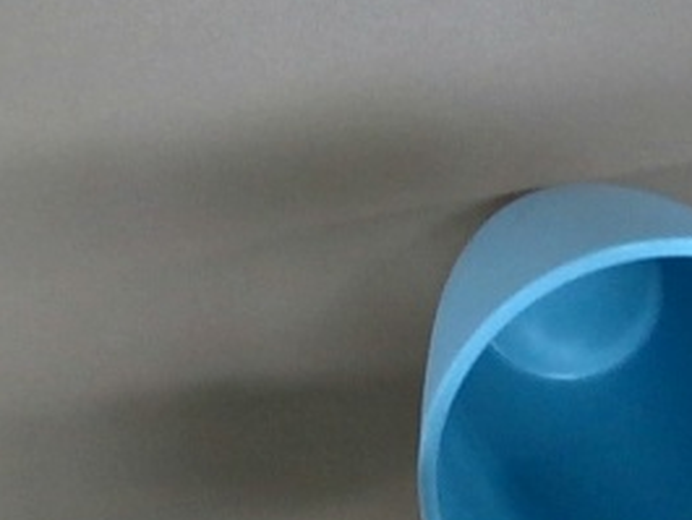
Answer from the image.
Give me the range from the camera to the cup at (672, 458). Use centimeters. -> About 23.3 cm
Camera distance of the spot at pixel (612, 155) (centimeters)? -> About 24.7 cm
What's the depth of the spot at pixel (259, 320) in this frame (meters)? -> About 0.264 m
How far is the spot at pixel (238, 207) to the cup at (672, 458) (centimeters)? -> About 11.9 cm
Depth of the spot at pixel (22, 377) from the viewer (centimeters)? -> About 27.2 cm
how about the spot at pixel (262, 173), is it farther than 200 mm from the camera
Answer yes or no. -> Yes
